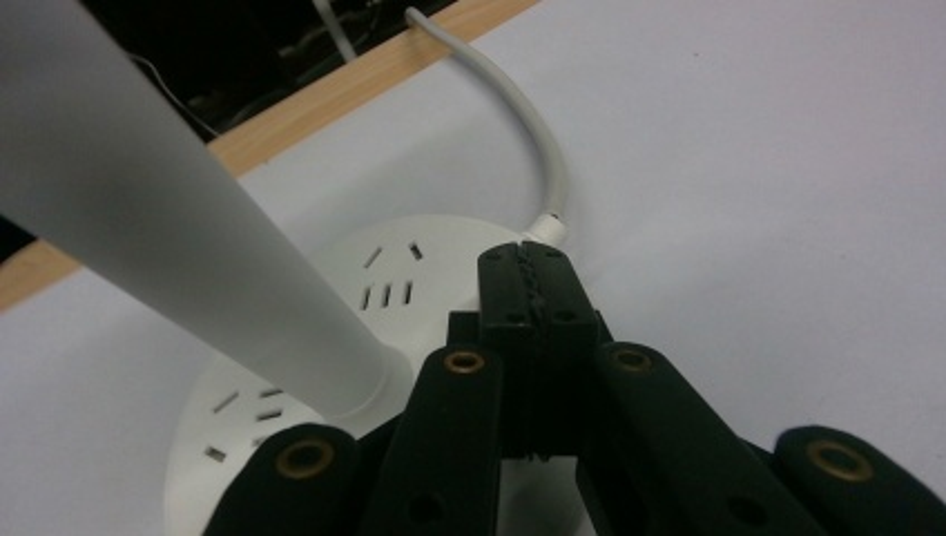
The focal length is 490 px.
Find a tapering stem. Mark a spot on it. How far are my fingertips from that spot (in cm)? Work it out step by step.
Where the fingertips would meet: pixel (514, 300), depth ≈ 11.4 cm
Tapering stem: pixel (168, 211), depth ≈ 6.3 cm
Forward = object depth − fingertip depth = 6.3 − 11.4 = -5.1 cm
Right of the fingertips ≈ -4.9 cm
Down from the fingertips ≈ -1.5 cm
Total distance = √(forward² + right² + down²) = √((-5.1)² + (-4.9)² + (-1.5)²) = 7.2 cm
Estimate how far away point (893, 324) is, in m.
0.121
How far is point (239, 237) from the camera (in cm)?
7.2
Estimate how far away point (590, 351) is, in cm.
7.7
